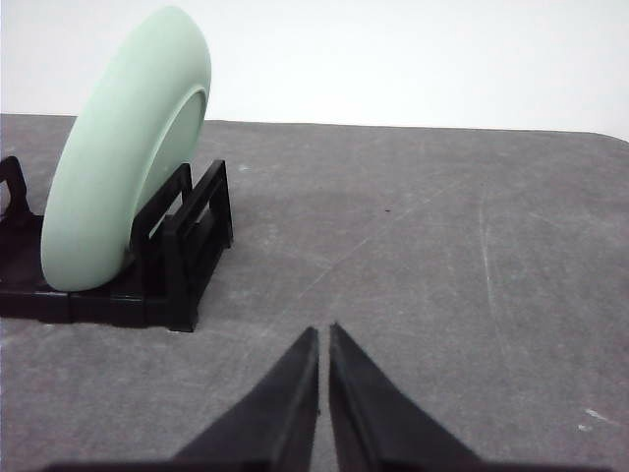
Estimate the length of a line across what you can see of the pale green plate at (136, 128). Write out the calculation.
Physical size ≈ 17.5 cm
Edge pixels: (48, 283), (198, 28)
Apparent size = √((198 - 48)² + (283 - 28)²) = 296 px
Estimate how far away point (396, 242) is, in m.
0.41
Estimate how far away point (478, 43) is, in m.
0.63
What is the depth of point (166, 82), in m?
0.24
